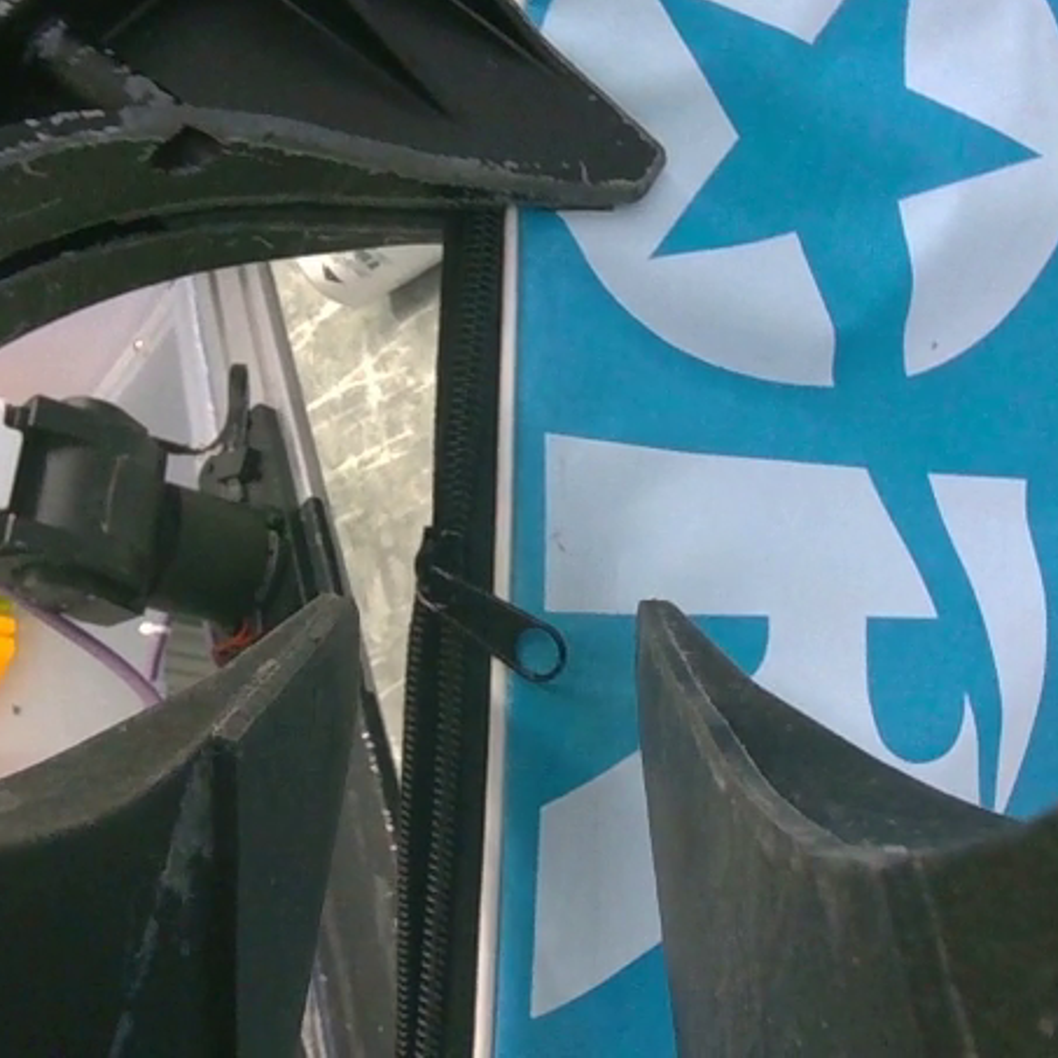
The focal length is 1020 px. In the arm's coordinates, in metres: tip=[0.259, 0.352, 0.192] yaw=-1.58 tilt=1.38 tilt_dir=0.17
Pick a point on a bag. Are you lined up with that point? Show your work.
Bag: at (881, 381)
Spot straight below the gripper: (499, 622)
Error right in the image ≈ 0.041 m
Error up in the image ≈ 0.049 m
Image right, in the arm's axes = (cos(yaw), sin(yaw)) = (cos(-1.58), sin(-1.58)) = (-0.009, -1.000)
Image up, in the arm's axes = (-sin(yaw), cos(yaw)) = (1.000, -0.009)
Move = error right × image right + error up × image up = 0.041 × (-0.009, -1.000) + 0.049 × (1.000, -0.009) = (0.049, -0.041) m
Goal = tip + move = (0.259, 0.352) + (0.049, -0.041) = (0.308, 0.311) m
Length of the move = √(0.049² + (-0.041)²) = 0.064 m
Lined up (within 0.02 m)? 0.064 ≥ 0.02, so no
